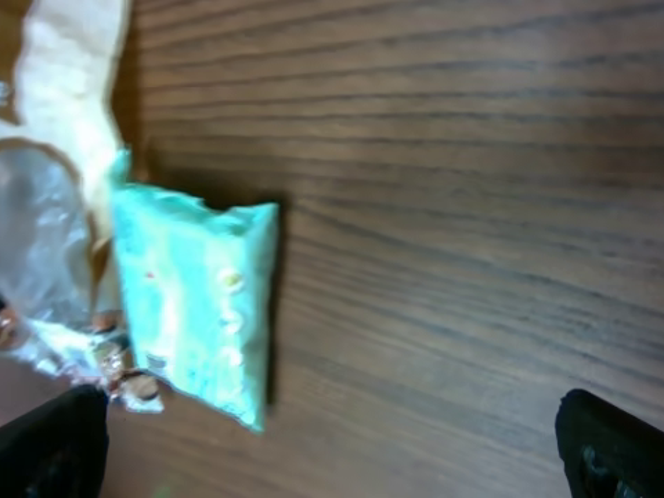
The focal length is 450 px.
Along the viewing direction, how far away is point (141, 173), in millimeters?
About 205mm
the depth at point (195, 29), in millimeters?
About 161mm
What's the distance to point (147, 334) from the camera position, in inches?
About 8.4in
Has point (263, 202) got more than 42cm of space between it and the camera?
No
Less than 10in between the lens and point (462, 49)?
Yes
